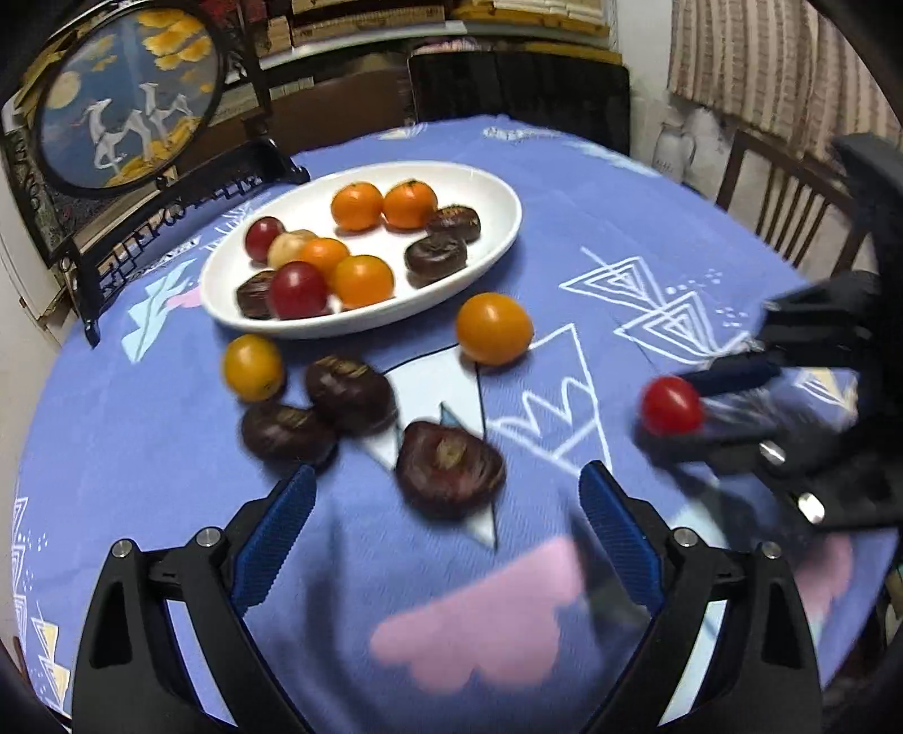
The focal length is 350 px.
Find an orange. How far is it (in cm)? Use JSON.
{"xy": [494, 324], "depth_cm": 15.7}
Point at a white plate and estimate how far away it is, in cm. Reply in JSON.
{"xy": [302, 207], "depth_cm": 30.5}
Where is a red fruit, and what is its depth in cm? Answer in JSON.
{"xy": [299, 291], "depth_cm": 17.5}
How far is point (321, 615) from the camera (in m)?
0.106
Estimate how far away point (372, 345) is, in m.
0.195
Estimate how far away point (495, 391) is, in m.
0.170
